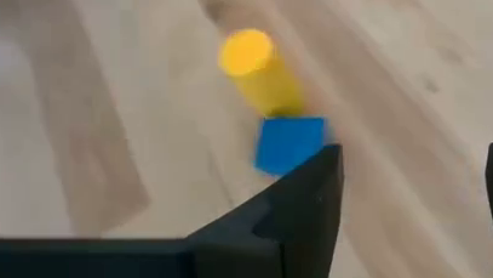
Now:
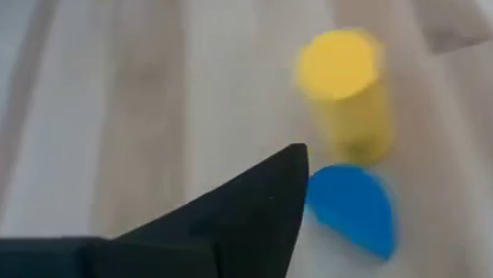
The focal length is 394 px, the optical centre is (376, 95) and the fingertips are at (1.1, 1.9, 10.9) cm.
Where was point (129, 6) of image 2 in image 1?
[27, 21]
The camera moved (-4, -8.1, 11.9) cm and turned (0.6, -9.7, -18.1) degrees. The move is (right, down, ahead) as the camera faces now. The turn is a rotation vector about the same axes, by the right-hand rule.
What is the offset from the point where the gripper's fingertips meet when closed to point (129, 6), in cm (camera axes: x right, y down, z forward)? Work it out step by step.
Match in image 1: (27, 21)
Lens distortion: small
With the camera's turn undone = (27, 21) rotated by (-0.6, 9.7, 18.1) degrees = (164, -50)
Disparity in y = -50 − 6 = -56 px
Pixels from centre = -50 − 95 = -145 px
Depth = (focal length × move down − pixels from centre × move ahead) ÷ disparity = (394 × (-8.1) − (-145) × 11.9) ÷ (-56) = (-3191.4 − (-1725.5)) ÷ (-56) = -1465.9 ÷ (-56) = 26.2 cm
Right of the camera ≈ -16.7 cm
Down from the camera ≈ -5.9 cm
From the fingertips = (right, down, depth) − fingertips = (-16.7, -5.9, 26.2) − (1.1, 1.9, 10.9) = (-17.8, -7.8, 15.3) cm
Would closing now pinch that exact spot? no
